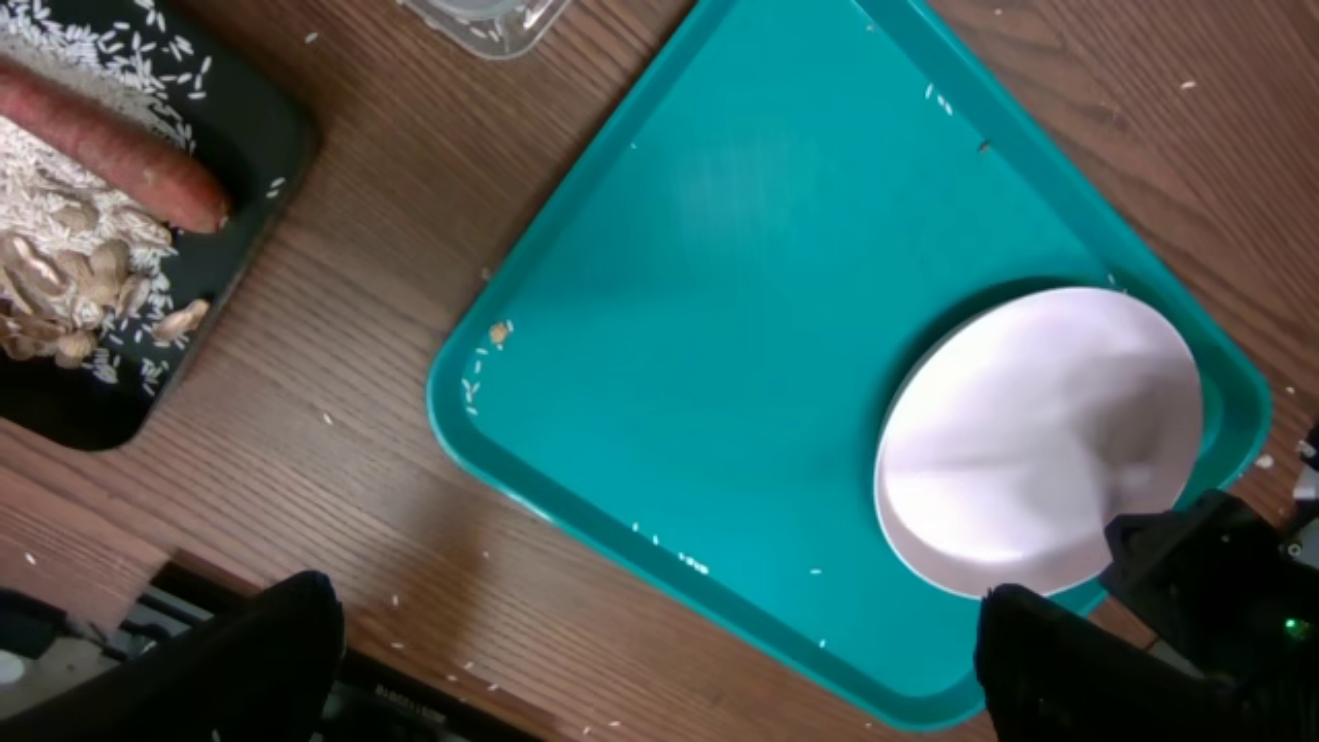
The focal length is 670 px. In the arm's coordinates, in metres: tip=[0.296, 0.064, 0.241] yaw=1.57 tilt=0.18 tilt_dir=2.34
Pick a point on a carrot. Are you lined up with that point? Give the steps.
Carrot: at (134, 161)
Where the gripper would land: (597, 277)
Gap right in the image ≈ -0.180 m
Gap up in the image ≈ 0.054 m
Image right, in the arm's axes = (cos(yaw), sin(yaw)) = (cos(1.57), sin(1.57)) = (0.001, 1.000)
Image up, in the arm's axes = (-sin(yaw), cos(yaw)) = (-1.000, 0.001)
Move = gap right × image right + gap up × image up = -0.180 × (0.001, 1.000) + 0.054 × (-1.000, 0.001) = (-0.054, -0.180) m
Goal = tip + move = (0.296, 0.064) + (-0.054, -0.180) = (0.242, -0.116) m
Distance to move = √((-0.054)² + (-0.180)²) = 0.188 m
Lined up (within 0.02 m)? 0.188 ≥ 0.02, so no
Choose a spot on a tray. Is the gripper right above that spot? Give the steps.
Tray: at (817, 196)
Where the gripper would land: (597, 277)
Gap right in the image ≈ 0.107 m
Gap up in the image ≈ 0.039 m
Image right, in the arm's axes = (cos(yaw), sin(yaw)) = (cos(1.57), sin(1.57)) = (0.001, 1.000)
Image up, in the arm's axes = (-sin(yaw), cos(yaw)) = (-1.000, 0.001)
Move = gap right × image right + gap up × image up = 0.107 × (0.001, 1.000) + 0.039 × (-1.000, 0.001) = (-0.039, 0.107) m
Goal = tip + move = (0.296, 0.064) + (-0.039, 0.107) = (0.257, 0.171) m
Distance to move = √((-0.039)² + 0.107²) = 0.114 m
Lined up (within 0.02 m)? 0.114 ≥ 0.02, so no
